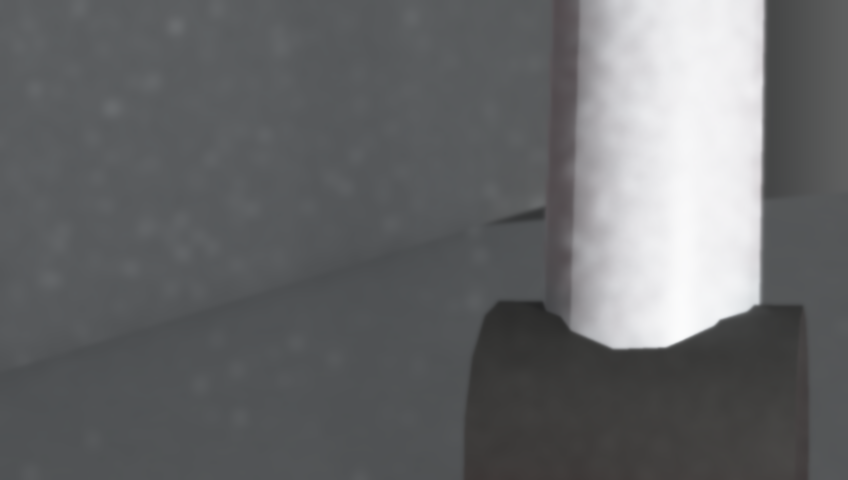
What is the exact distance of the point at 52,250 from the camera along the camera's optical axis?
374.3cm

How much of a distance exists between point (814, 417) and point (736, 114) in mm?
2701

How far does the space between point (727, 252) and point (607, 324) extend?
0.127 ft

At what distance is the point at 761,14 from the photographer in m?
0.471

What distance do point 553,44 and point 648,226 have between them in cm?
6.6

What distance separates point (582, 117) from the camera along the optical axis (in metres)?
0.455

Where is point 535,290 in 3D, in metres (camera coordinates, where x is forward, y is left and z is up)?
(4.171, -0.282, -0.128)

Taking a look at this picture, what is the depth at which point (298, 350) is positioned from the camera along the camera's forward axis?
12.171 ft

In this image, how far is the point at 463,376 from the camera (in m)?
3.437

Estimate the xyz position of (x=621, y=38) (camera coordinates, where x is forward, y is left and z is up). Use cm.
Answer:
(45.1, -5.4, 5.5)

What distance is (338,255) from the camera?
453.8 centimetres

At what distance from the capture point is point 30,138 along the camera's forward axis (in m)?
3.668

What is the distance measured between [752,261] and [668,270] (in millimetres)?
31

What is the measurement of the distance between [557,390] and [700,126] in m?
0.082

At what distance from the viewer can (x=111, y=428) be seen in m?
3.204

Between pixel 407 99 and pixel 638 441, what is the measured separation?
4.323 m

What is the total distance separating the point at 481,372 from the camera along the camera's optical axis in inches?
17.47

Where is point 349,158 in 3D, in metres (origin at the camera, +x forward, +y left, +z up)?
(4.542, 0.205, 0.225)
